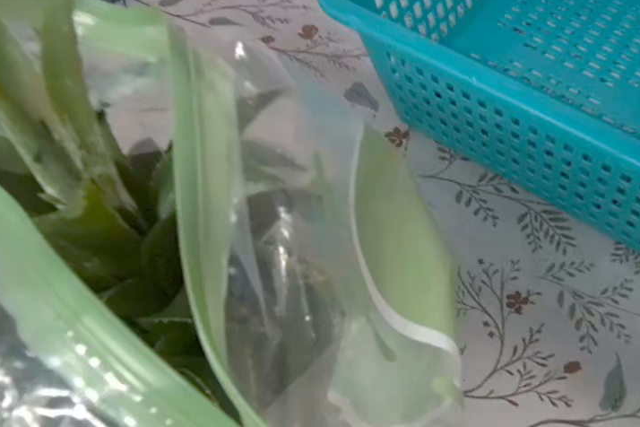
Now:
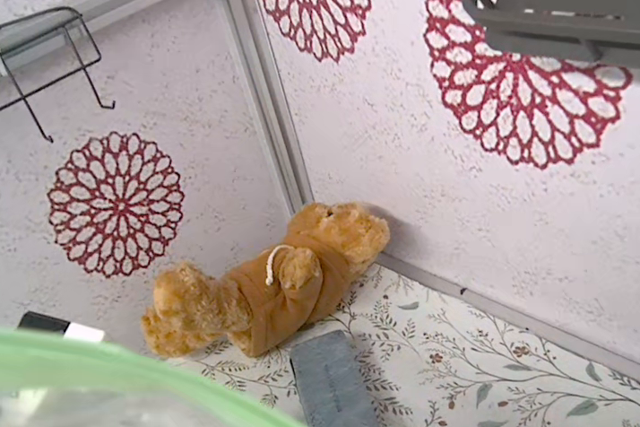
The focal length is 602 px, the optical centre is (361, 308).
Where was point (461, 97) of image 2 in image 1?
out of view
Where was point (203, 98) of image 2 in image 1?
out of view
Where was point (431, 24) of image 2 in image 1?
out of view
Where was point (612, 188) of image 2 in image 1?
out of view
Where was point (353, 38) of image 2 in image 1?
out of view
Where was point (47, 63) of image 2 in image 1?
out of view
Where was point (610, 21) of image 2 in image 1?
out of view
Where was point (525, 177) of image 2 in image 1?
out of view
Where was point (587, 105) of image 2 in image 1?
out of view
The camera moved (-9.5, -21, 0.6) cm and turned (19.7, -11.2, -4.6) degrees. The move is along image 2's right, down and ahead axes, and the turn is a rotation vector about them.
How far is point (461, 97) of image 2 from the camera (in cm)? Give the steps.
Same point in image 1: out of view, so can't triangulate
Depth by eye ≈ 61.8 cm
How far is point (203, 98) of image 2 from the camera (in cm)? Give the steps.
Same point in image 1: out of view, so can't triangulate
Depth by eye ≈ 78.3 cm
